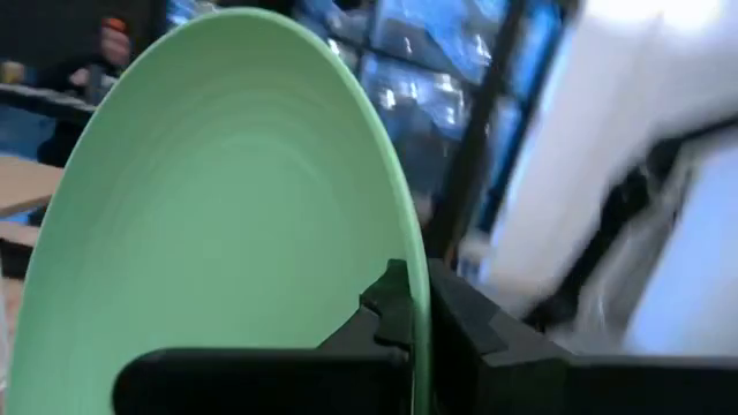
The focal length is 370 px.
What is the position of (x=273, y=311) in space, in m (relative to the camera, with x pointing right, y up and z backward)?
(-0.039, -0.040, -0.149)

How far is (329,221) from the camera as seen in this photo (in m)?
0.14

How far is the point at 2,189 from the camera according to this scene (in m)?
0.94

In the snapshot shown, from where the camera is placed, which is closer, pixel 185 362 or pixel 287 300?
pixel 185 362

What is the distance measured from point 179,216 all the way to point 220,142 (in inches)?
1.68

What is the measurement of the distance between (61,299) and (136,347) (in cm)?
5.3

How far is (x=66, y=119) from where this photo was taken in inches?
75.04

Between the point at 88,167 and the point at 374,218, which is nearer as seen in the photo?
the point at 374,218

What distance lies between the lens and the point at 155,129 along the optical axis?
0.591ft

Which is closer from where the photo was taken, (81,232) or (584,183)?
(81,232)

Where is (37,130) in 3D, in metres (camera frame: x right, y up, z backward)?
(-1.778, 0.426, -1.960)

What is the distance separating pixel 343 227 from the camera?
0.13 meters

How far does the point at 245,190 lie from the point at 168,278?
2.36 inches

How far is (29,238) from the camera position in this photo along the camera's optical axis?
2.296 ft

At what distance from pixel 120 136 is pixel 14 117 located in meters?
2.50

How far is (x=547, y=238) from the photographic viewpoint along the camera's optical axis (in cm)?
306.7

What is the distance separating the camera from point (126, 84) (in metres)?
0.17

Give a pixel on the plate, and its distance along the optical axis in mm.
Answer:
(231, 219), 164 mm
